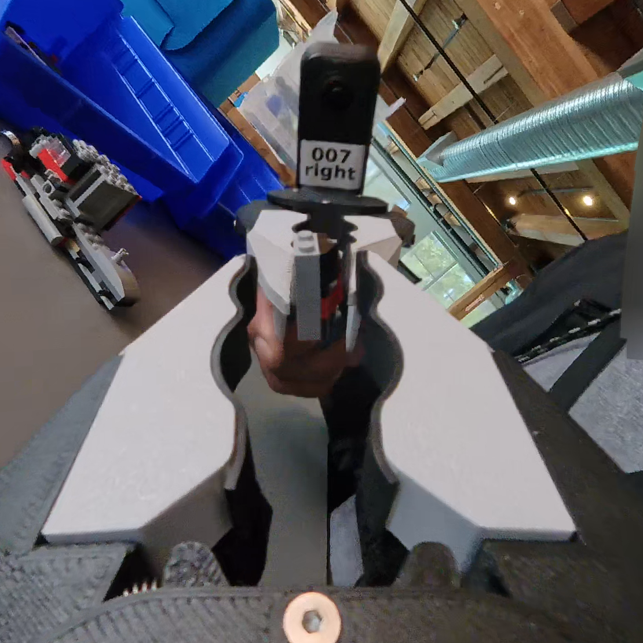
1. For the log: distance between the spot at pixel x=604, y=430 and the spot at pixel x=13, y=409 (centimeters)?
About 26.0 centimeters.
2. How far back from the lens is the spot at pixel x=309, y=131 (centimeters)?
About 27.4 centimeters.
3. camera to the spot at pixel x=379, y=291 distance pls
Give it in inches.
About 4.6 inches.
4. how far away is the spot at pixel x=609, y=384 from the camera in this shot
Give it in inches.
About 10.0 inches.
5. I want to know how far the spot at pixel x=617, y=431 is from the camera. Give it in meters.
About 0.231 meters.
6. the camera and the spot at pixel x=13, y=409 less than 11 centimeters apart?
No.
